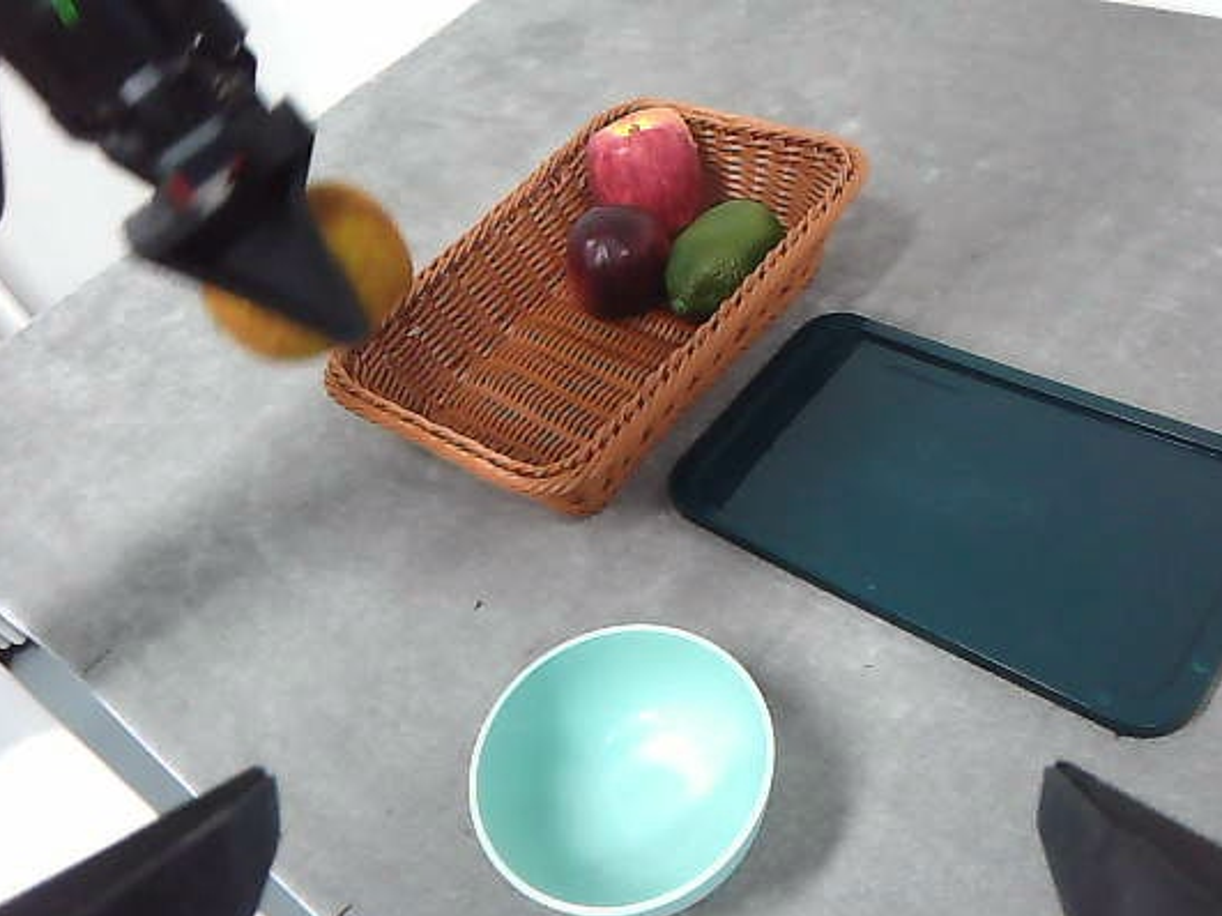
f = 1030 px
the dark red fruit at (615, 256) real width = 0.055m
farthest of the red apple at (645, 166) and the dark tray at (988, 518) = The red apple
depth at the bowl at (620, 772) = 0.444m
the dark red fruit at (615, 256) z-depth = 0.573m
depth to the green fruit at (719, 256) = 0.559m
